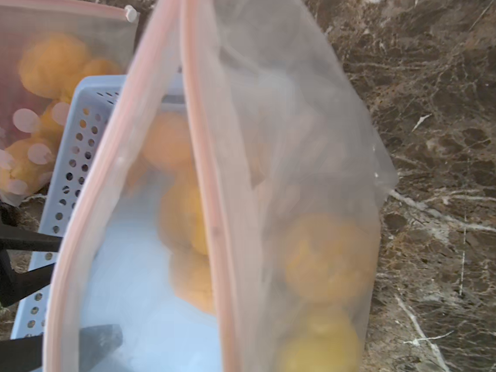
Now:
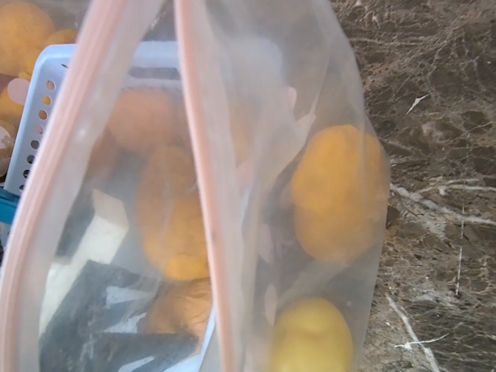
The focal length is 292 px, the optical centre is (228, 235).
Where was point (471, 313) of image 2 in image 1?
[474, 311]
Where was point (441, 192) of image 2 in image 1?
[445, 201]
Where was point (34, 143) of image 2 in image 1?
[72, 162]
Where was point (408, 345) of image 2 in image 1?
[416, 342]
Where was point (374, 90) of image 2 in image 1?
[382, 109]
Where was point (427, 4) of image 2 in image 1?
[430, 32]
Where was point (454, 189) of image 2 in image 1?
[457, 199]
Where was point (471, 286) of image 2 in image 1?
[473, 287]
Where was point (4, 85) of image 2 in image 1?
[47, 108]
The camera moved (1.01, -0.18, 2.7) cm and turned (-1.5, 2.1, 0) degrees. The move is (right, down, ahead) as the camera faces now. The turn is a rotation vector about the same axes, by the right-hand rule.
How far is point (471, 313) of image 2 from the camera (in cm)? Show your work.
Match in image 1: (474, 311)
Lens distortion: small, but non-square pixels can throw off triangulation
Depth by eye ≈ 19.9 cm
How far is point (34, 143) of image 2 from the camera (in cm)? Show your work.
Match in image 1: (72, 162)
Lens distortion: small, but non-square pixels can throw off triangulation
Depth by eye ≈ 28.7 cm
